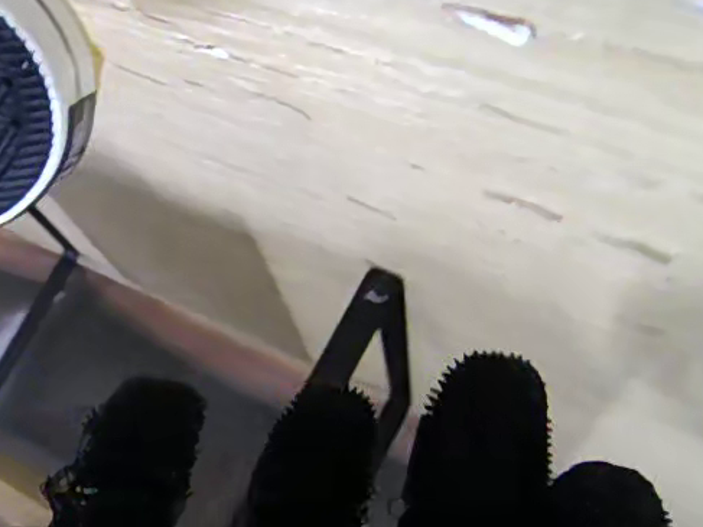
Input: Depth to the point at [396, 318], please.
Output: I'd estimate 14.1 in.
Input: Depth to the point at [194, 16], please.
Output: I'd estimate 8.9 in.
Input: Depth to the point at [583, 394], please.
Output: I'd estimate 13.8 in.
Input: Depth to the point at [267, 85], please.
Output: I'd estimate 9.6 in.
Input: Depth to the point at [202, 152], please.
Output: I'd estimate 12.2 in.
Input: Depth to the point at [256, 100], please.
Output: I'd estimate 10.0 in.
Input: Can you tell how far the point at [651, 28] is from the camera?
Output: The point at [651, 28] sits about 6.5 in away.
